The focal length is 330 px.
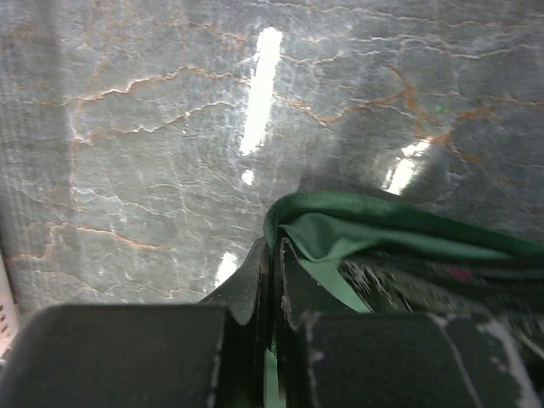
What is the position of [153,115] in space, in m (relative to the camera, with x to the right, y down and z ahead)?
(-0.063, -0.046, 0.168)

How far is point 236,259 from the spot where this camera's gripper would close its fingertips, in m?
0.057

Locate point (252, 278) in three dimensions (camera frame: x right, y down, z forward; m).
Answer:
(-0.007, 0.022, 0.099)

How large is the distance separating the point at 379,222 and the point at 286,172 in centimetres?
5.2

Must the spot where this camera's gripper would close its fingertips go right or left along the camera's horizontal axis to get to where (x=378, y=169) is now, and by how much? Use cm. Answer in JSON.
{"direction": "right", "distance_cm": 4.9}

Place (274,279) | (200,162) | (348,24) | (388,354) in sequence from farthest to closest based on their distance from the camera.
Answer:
1. (200,162)
2. (348,24)
3. (274,279)
4. (388,354)

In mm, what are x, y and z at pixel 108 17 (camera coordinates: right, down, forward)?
(-77, -86, 151)

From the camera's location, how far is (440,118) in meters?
0.140

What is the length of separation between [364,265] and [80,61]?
17.0 cm

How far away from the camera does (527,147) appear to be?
0.137 meters

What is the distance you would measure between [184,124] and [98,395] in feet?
0.500

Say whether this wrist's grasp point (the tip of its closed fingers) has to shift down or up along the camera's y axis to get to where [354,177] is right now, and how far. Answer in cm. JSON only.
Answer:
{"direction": "up", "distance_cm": 3.2}

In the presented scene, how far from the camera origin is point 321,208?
164 millimetres

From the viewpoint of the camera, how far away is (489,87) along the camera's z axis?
130 millimetres

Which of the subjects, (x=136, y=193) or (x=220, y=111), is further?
(x=136, y=193)

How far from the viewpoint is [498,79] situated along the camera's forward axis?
0.129 meters

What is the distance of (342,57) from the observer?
0.450 ft

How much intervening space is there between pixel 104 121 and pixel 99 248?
3.58 inches

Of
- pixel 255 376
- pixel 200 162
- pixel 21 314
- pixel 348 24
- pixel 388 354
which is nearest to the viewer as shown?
pixel 388 354

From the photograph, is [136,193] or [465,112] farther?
[136,193]

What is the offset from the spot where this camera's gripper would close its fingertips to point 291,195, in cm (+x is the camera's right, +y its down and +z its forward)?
(0.9, -2.4, 1.8)

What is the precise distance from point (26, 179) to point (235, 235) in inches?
5.47

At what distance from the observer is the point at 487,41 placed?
0.124 metres

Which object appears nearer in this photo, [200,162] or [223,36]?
[223,36]

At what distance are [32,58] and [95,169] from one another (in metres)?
0.063

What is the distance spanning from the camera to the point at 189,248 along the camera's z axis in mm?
204

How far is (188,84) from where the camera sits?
0.515ft
